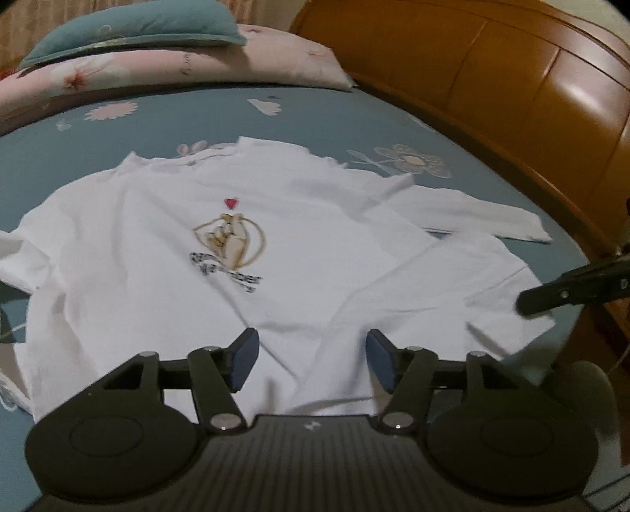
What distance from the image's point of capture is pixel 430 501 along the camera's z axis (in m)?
0.036

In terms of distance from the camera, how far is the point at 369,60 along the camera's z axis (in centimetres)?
92.8

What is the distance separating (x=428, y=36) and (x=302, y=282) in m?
0.987

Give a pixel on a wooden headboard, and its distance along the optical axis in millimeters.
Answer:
[491, 91], 608 millimeters

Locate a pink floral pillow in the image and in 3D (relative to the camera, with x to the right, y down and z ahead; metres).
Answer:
[165,75], at (-0.399, -0.521, 0.599)

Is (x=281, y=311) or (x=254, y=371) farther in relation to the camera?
(x=281, y=311)

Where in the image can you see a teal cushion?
(133,28)

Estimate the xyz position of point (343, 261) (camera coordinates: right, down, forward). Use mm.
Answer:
(33, -5, 301)

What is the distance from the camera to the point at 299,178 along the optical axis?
396mm

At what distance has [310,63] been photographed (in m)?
0.817

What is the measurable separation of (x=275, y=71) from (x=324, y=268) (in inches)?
30.74

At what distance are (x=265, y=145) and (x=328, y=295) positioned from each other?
0.301 metres

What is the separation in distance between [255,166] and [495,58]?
30.69 inches

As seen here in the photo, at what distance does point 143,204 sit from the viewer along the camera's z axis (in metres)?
0.304

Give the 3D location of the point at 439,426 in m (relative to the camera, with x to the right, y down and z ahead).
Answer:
(0.030, 0.037, 0.056)

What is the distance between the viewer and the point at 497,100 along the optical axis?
604 mm

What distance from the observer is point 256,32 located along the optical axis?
0.751m

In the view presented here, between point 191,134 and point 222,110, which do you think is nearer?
point 191,134

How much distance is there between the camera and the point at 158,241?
26.8 centimetres

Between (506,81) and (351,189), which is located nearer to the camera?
(351,189)
